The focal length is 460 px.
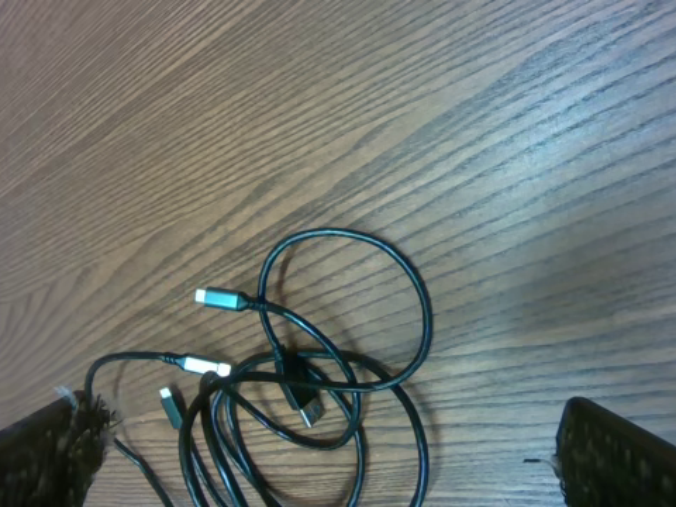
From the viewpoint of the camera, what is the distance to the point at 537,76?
200 millimetres

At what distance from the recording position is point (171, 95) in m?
0.30

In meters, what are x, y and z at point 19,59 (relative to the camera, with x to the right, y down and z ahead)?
(-0.261, -0.158, 0.370)

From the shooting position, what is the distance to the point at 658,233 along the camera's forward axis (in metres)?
0.18

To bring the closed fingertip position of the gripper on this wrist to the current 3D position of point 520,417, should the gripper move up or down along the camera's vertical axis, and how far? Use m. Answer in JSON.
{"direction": "down", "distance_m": 0.043}

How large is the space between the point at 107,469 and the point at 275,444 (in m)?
0.17

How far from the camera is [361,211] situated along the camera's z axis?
0.800 feet

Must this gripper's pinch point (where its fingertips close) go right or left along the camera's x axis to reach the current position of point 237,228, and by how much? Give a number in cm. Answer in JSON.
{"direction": "left", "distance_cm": 6.2}

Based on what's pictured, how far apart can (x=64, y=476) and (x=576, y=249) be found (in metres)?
0.20

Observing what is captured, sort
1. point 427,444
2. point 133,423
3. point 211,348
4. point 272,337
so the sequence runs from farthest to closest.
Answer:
point 133,423 > point 211,348 > point 272,337 > point 427,444

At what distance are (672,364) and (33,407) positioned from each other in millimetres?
469

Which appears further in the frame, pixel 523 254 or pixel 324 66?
pixel 324 66

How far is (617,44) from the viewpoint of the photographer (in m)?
0.18

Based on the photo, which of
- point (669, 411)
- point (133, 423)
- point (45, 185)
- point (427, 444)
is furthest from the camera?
point (45, 185)

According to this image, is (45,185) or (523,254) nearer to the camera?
(523,254)

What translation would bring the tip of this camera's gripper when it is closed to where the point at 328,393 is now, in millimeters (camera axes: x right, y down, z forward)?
(-5, 46, 167)

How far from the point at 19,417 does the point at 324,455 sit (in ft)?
1.05

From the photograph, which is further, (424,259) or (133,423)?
(133,423)

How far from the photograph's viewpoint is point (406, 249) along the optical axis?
0.768 feet

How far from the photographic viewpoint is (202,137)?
0.948 ft

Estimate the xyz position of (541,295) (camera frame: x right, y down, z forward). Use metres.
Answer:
(0.092, 0.019, 0.207)

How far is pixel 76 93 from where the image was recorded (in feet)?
1.12

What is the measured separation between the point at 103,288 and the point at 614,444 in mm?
349

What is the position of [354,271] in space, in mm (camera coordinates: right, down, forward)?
(9, 10, 248)

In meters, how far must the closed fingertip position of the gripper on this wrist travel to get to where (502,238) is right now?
0.15

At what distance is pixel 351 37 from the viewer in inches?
9.37

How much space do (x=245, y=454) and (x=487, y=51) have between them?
0.883ft
